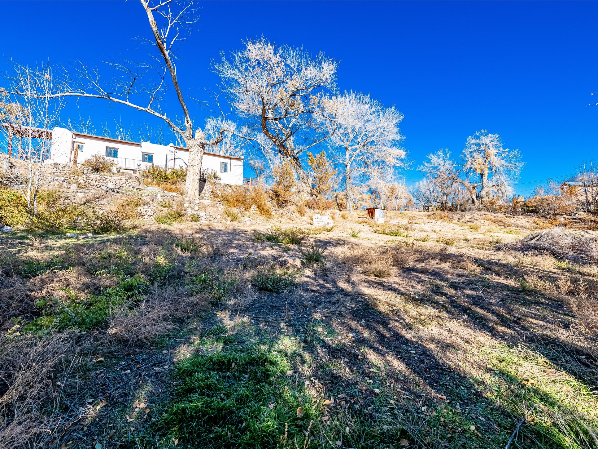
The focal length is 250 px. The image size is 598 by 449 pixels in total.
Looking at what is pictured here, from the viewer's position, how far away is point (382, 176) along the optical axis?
2416cm

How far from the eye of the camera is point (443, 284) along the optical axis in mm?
4364

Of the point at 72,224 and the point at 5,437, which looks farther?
the point at 72,224

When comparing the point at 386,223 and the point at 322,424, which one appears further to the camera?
the point at 386,223

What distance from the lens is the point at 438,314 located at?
3.19m

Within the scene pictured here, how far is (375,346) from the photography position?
2453 millimetres

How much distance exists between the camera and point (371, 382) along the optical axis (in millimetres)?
1943

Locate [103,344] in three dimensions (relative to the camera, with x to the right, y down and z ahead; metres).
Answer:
(-1.72, 1.06, 2.25)

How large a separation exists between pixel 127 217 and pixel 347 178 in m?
17.5

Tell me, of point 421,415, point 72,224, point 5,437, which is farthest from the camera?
point 72,224

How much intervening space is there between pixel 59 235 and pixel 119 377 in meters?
7.29

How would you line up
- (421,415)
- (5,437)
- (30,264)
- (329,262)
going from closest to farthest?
1. (5,437)
2. (421,415)
3. (30,264)
4. (329,262)

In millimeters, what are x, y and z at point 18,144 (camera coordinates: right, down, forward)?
(-8773, -2521, 7999)

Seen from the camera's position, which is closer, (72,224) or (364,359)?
(364,359)

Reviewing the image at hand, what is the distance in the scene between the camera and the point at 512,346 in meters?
2.46

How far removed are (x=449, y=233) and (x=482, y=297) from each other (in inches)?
371

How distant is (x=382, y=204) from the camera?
3224 centimetres

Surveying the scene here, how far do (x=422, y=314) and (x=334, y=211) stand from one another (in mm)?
14969

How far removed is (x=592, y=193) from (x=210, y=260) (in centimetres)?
2260

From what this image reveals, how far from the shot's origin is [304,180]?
20.2 metres

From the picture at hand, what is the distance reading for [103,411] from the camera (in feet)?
5.25

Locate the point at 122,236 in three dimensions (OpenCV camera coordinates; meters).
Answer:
(-4.91, 0.33, 7.10)

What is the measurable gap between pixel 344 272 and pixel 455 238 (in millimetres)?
7674
